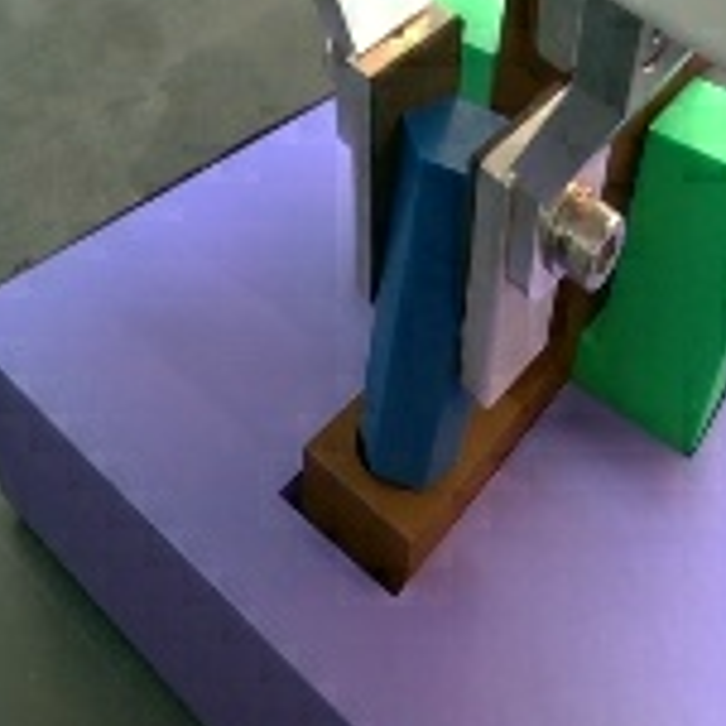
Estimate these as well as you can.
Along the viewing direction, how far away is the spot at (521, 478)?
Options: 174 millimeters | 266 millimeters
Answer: 174 millimeters
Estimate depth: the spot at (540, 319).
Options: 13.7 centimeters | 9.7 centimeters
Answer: 13.7 centimeters
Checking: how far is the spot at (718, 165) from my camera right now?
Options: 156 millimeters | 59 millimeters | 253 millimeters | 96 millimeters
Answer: 156 millimeters
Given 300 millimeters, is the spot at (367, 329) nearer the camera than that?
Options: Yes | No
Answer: Yes
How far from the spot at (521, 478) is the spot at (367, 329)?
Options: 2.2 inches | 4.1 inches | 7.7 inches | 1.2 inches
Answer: 2.2 inches
